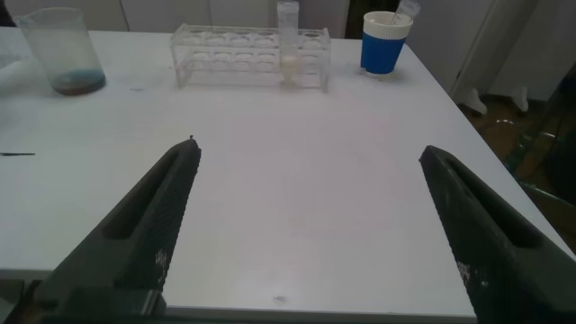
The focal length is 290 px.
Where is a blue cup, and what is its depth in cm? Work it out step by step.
Position in the image: (384, 35)
Edge pixels: (363, 42), (402, 44)
Size in the image = √((402 - 363)² + (44 - 42)²) = 39 px
Actual size ≈ 6.3 cm
Distance from the camera = focal length · actual size / size in the image = 290 · 6.3 / 39 = 46.8 cm
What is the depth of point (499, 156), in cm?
138.9
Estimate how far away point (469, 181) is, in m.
0.096
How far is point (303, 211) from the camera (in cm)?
28.3
